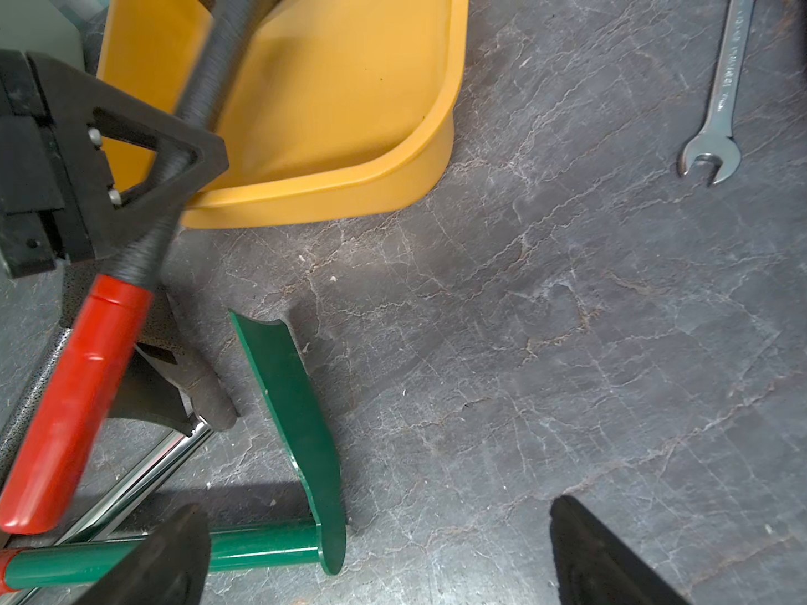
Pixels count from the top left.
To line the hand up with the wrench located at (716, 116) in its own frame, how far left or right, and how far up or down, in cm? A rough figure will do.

It's 17 centimetres to the right and 9 centimetres up.

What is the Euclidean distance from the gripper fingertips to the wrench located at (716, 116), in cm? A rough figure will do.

Approximately 25 centimetres.

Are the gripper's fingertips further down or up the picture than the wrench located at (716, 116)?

In the picture, the gripper's fingertips appear further down.

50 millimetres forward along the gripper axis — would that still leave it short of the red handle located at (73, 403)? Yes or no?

yes

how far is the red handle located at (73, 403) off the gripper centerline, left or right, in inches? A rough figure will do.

Probably 5 inches to the left.

